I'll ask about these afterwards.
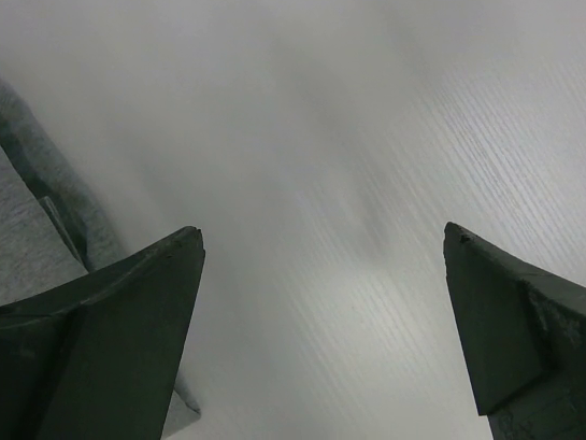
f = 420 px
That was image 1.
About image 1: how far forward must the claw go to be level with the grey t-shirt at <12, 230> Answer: 2.8 centimetres.
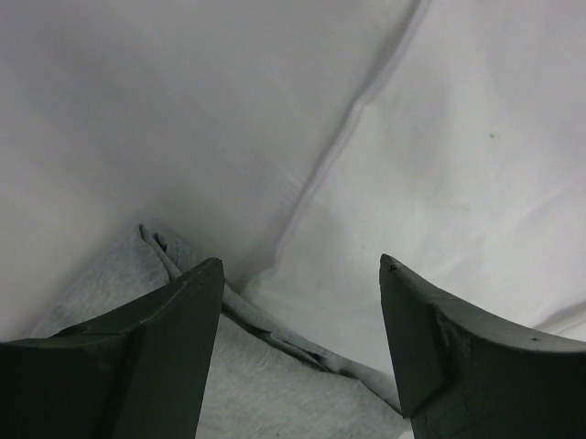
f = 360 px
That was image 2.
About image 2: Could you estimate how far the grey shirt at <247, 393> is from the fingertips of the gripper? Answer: 10.4 centimetres.
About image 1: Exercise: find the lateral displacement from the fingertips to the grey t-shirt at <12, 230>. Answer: 14.9 centimetres left.
